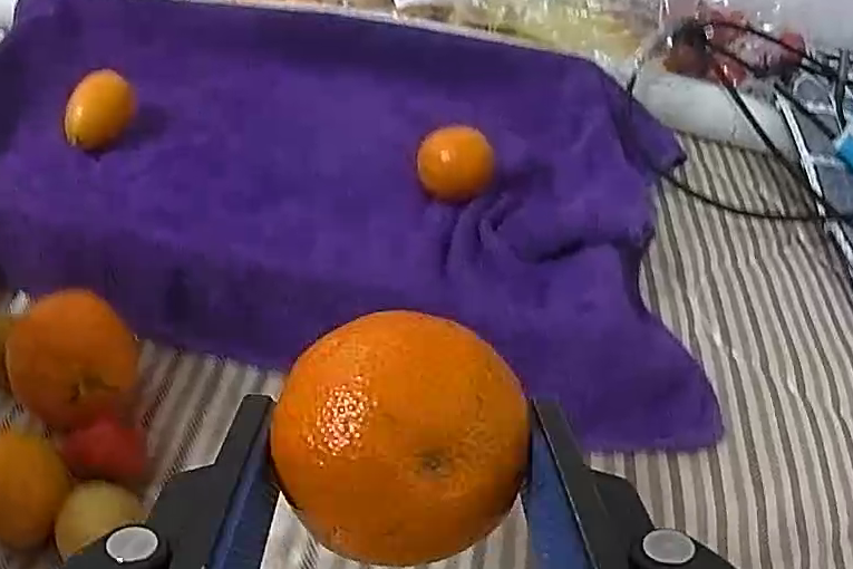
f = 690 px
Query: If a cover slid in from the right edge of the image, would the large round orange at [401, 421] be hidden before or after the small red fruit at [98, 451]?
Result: before
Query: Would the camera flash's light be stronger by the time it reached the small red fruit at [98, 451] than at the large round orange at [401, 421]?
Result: no
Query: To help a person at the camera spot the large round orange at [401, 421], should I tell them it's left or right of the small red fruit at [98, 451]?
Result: right
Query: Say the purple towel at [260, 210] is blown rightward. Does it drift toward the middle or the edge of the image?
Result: the middle
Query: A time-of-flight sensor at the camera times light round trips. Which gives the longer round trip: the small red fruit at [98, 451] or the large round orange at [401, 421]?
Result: the small red fruit
